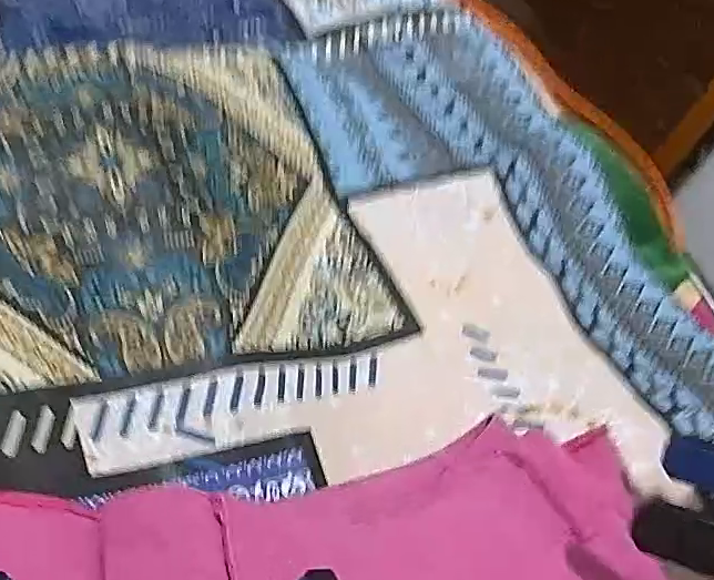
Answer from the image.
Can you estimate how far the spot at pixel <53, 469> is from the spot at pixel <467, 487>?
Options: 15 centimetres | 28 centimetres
15 centimetres

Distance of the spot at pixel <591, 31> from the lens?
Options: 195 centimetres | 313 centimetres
195 centimetres

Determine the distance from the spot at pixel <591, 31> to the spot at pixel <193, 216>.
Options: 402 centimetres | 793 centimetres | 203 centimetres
203 centimetres

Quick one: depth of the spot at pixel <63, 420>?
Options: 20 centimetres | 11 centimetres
20 centimetres

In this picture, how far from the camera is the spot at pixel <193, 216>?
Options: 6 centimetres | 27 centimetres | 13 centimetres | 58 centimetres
27 centimetres

